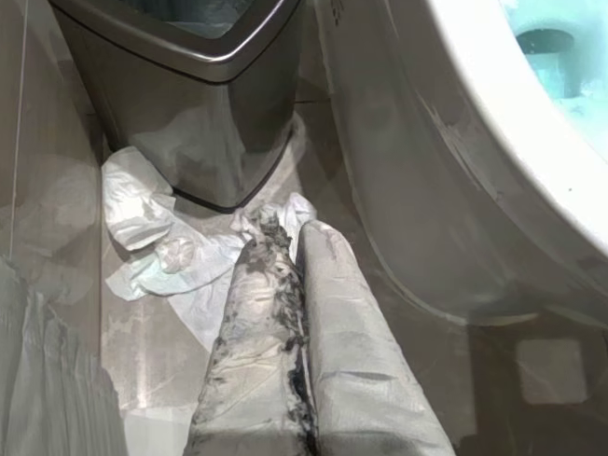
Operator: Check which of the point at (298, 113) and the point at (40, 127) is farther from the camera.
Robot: I'd go with the point at (298, 113).
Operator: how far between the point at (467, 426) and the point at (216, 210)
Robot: Roughly 40.6 cm in a straight line.
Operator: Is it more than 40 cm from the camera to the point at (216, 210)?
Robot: Yes.
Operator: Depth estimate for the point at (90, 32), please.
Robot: 55.3 cm from the camera.
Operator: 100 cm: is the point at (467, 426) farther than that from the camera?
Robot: No.
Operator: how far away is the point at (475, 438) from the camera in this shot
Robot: 70.8 cm, roughly.
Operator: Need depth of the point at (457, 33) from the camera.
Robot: Around 24.3 cm.
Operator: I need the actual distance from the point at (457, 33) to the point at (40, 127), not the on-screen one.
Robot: approx 42.1 cm
